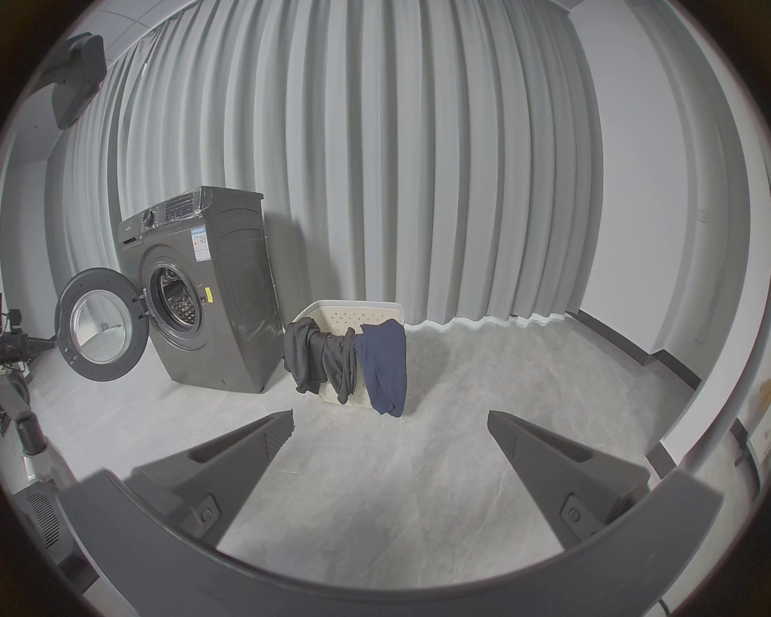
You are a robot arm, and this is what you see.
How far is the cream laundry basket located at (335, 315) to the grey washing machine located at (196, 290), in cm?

About 55.5cm, straight-line.

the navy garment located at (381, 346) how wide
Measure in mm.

About 125mm, judging by the image.

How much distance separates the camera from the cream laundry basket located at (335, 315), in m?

Looks like 0.879m.

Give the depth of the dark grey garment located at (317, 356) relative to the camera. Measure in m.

About 0.627m from the camera.

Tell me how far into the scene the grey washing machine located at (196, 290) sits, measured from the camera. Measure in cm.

58.7cm or so.

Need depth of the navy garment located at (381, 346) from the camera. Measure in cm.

Estimated at 58.0cm.

